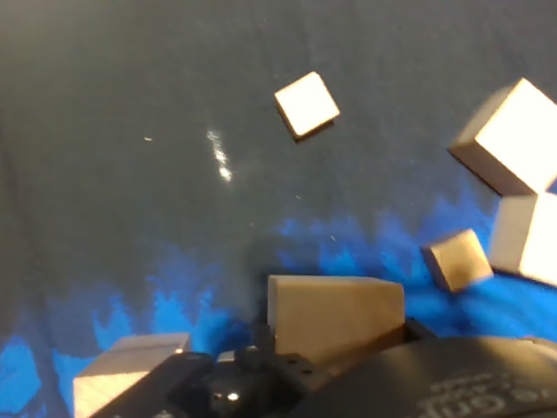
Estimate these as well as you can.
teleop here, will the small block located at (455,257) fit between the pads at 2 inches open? yes
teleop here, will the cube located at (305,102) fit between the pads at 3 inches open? yes
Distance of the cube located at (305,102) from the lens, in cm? approx. 34.1 centimetres
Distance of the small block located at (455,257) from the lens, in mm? approx. 341 millimetres
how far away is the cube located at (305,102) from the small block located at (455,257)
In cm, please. approx. 13.9 centimetres
